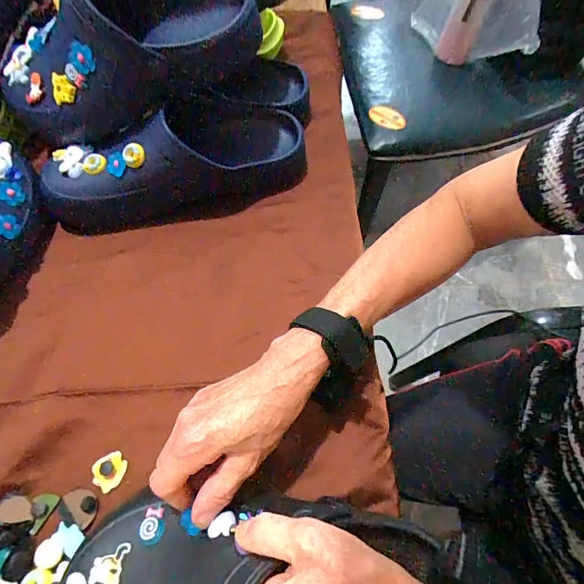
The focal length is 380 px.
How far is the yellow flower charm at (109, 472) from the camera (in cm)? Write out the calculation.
Opposite edges: (92, 483), (126, 460)
Actual span ≈ 3.7 cm
Span in the image = √((126 − 92)² + (483 − 460)²) = 41 px
Depth = focal length × actual span / span in the image = 380 × 3.7 / 41 = 34.3 cm
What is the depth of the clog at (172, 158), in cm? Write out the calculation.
Opposite edges: (39, 182), (305, 143)
Actual span ≈ 30.4 cm
Span in the image = √((305 − 39)² + (182 − 143)²) = 269 px
Depth = focal length × actual span / span in the image = 380 × 30.4 / 269 = 42.9 cm
